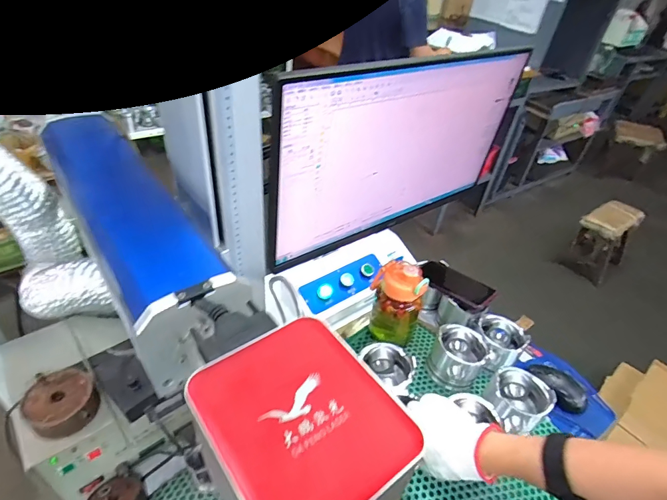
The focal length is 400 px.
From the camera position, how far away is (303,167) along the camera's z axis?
1.654 feet

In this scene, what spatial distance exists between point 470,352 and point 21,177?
0.779m

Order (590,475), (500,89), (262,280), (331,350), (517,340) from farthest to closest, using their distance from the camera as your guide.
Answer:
1. (517,340)
2. (500,89)
3. (262,280)
4. (590,475)
5. (331,350)

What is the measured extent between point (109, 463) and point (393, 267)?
1.734 ft

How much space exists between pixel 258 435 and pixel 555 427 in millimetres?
661

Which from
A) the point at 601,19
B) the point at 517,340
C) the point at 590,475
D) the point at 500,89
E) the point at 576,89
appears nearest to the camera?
the point at 590,475

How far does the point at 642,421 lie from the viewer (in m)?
1.566

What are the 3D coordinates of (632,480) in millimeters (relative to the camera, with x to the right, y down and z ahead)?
(264, 203, 352)

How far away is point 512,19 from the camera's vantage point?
6.590 ft

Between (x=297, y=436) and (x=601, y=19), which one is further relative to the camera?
(x=601, y=19)

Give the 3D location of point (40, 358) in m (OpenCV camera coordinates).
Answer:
(-0.408, 0.150, 0.555)

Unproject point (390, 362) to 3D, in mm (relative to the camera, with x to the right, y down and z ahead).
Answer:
(99, 195, 695)

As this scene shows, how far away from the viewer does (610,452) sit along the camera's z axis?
1.226ft

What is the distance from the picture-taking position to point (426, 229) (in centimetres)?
252.5

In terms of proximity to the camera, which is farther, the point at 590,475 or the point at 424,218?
the point at 424,218

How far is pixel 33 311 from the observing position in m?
0.579

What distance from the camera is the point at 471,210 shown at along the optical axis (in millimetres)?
2697

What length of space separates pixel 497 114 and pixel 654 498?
595 millimetres

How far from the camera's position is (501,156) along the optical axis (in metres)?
2.388

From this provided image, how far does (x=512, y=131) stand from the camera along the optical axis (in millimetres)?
2192

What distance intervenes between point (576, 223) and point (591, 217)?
0.341 metres

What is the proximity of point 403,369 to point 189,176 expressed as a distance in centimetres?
47.0

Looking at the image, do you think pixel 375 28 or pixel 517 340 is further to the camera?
pixel 375 28
